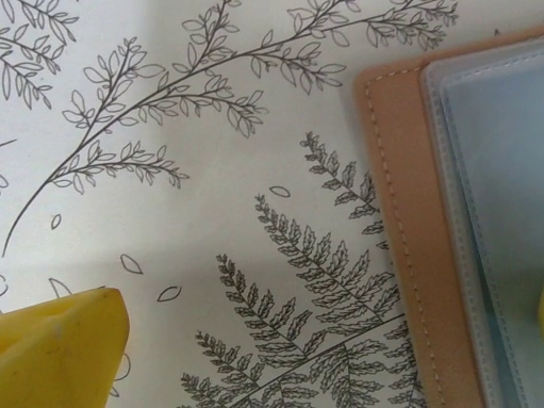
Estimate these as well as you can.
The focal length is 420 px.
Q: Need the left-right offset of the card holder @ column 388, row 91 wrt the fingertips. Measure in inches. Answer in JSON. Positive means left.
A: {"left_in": -0.5}
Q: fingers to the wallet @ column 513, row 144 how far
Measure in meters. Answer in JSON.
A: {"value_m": 0.057}
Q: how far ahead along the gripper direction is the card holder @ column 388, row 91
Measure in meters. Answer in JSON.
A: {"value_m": 0.027}
